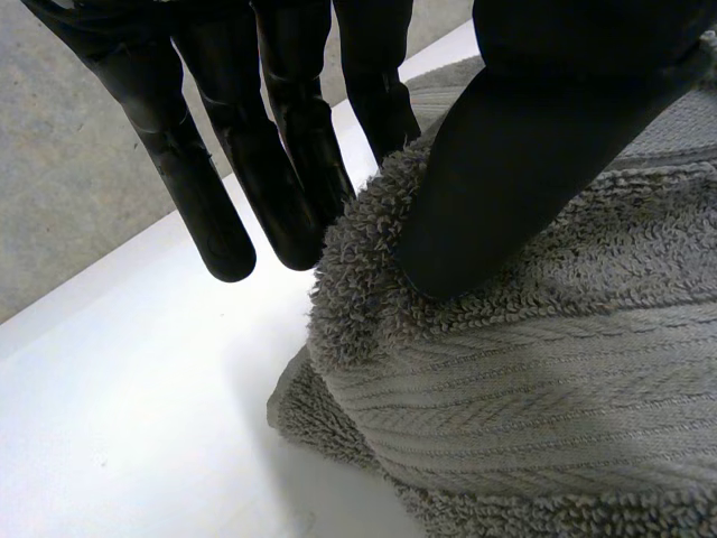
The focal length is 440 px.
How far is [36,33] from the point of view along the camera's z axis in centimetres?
51.2

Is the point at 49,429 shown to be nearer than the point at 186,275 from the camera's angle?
Yes

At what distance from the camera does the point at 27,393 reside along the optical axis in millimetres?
376

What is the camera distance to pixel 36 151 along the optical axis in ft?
1.79

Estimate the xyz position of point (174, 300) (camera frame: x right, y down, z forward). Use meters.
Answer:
(-0.167, 0.025, 0.395)

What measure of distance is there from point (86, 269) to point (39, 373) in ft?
0.79

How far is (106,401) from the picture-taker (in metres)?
0.32

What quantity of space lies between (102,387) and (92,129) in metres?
0.39

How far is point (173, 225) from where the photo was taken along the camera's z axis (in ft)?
1.91

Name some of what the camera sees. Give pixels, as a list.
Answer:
- flat woven band (504, 392)

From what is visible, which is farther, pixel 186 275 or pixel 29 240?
pixel 29 240

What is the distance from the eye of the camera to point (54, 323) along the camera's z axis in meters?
0.48

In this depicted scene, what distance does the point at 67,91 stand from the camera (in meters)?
0.54

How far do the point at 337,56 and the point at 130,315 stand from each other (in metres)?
0.51

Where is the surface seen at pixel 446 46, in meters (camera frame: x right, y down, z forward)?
(0.141, -0.367, 0.708)

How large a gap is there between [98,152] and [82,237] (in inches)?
4.59

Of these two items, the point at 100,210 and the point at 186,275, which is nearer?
the point at 186,275

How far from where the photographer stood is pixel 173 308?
1.261 feet
